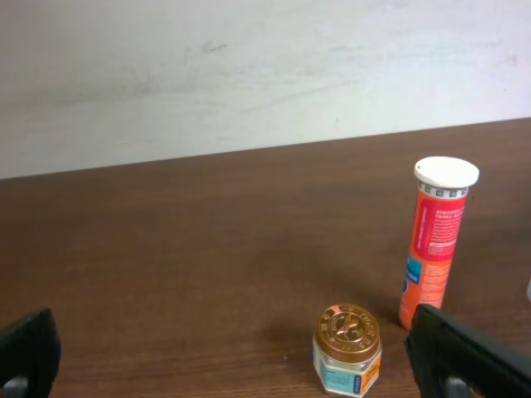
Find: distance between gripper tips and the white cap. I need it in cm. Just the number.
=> 18
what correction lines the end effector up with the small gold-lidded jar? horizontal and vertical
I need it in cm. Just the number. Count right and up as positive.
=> [7, -10]
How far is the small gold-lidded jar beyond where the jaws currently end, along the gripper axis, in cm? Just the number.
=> 9
